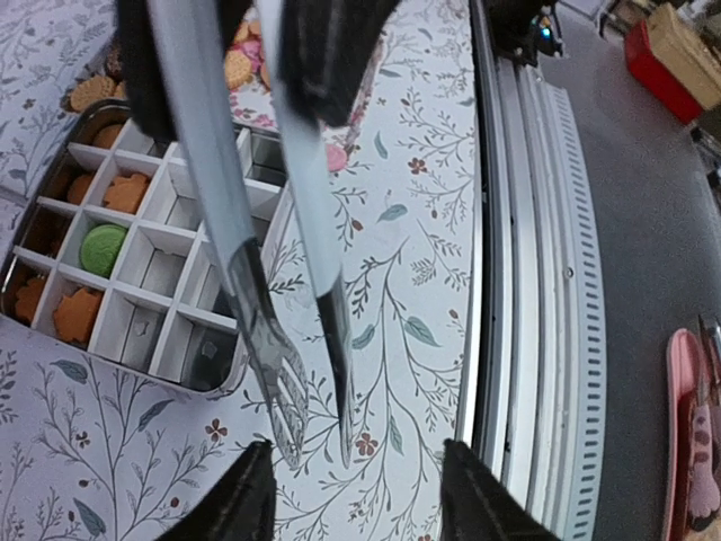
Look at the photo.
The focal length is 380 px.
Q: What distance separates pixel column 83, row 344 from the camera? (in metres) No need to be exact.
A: about 0.21 metres
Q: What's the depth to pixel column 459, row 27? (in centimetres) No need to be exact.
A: about 44 centimetres
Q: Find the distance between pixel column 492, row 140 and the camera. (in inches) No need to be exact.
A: about 15 inches
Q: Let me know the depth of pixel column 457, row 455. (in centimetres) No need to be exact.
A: about 9 centimetres
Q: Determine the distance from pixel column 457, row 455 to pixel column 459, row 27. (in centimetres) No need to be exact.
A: about 52 centimetres
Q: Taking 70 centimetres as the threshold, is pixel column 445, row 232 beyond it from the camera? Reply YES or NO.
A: NO
